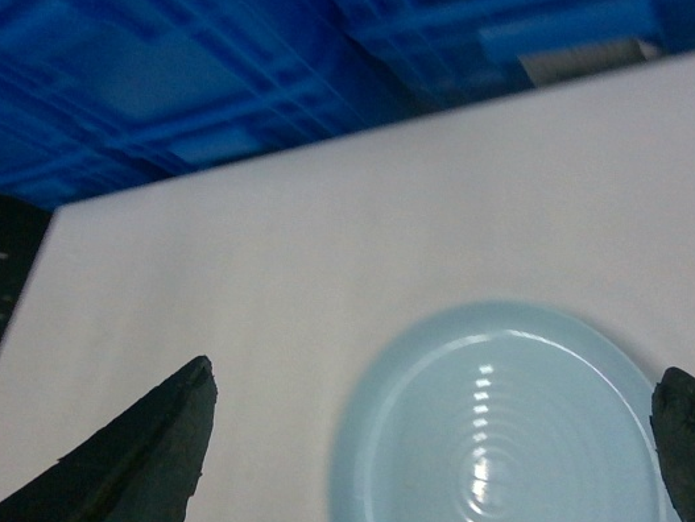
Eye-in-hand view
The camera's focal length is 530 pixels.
Q1. Which of the two, the point at (547, 485) or the point at (342, 393), is further from the camera?
A1. The point at (342, 393) is farther.

Q2. What depth would a depth sensor at the camera report for the point at (119, 288) in m?
A2. Around 0.598 m.

Q3. Let me know the depth of the point at (375, 146). Report lengths in m.
A3. It's roughly 0.447 m from the lens.

Q4. Estimate the distance between the camera and the point at (414, 430). Report lengths in m.
A4. Maybe 0.317 m.

